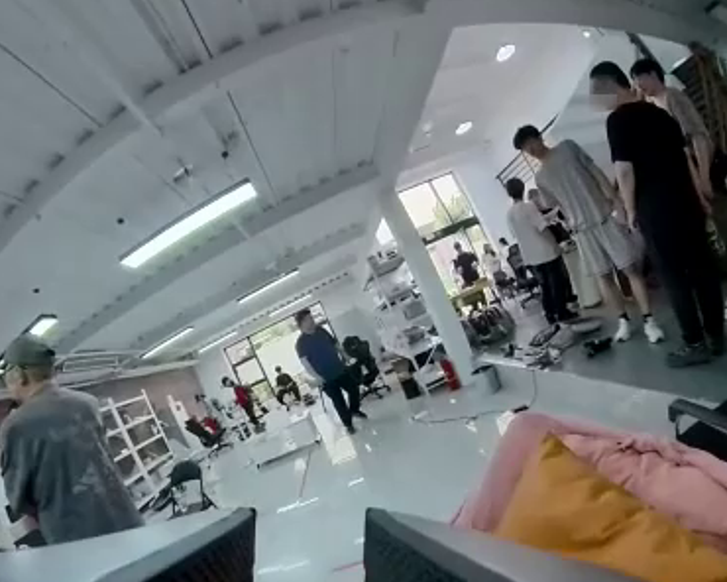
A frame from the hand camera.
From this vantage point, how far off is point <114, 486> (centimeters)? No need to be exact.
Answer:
61 centimeters
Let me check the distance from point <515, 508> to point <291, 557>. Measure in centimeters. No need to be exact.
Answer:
188 centimeters
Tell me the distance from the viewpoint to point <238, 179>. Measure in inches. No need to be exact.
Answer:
102 inches
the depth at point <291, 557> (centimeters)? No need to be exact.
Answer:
142 centimeters
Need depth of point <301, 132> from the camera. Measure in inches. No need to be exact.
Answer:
97 inches
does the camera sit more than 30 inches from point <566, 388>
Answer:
Yes
